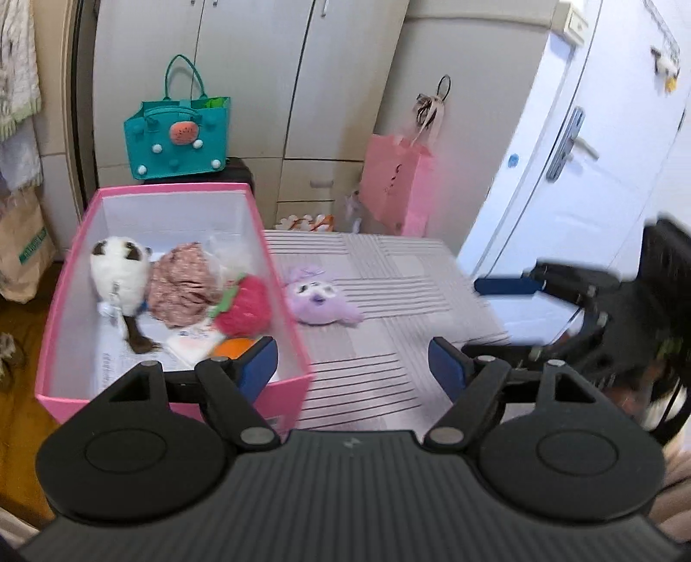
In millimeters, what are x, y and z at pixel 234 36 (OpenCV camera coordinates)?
(-357, -716, 765)

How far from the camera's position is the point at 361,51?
0.956 m

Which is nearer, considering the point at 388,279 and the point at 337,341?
the point at 337,341

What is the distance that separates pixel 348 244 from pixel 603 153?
846mm

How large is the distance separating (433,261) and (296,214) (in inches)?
34.32

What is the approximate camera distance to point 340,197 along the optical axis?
4.337 feet

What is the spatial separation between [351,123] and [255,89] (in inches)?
15.62

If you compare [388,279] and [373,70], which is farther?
[373,70]

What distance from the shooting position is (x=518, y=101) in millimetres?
591

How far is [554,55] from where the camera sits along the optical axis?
49.1 centimetres

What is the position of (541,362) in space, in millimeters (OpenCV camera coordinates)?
(112, 55, 158)

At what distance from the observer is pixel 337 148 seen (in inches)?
47.19

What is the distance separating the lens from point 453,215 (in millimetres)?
837

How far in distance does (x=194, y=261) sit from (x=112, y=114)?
2.920ft

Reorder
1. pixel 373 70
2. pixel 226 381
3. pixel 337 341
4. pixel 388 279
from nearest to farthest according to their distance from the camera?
pixel 226 381 < pixel 337 341 < pixel 388 279 < pixel 373 70

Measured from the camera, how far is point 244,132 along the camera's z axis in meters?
1.005

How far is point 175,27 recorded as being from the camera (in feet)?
2.166

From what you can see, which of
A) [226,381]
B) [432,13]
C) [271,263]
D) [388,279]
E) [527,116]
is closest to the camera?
[226,381]

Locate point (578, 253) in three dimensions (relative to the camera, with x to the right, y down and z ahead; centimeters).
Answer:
(84.6, -5.3, 97.5)

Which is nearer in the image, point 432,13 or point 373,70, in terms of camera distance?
point 432,13

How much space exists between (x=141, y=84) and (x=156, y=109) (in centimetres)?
27.1

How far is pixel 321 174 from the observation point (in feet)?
4.097

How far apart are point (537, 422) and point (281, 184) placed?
1.242 m
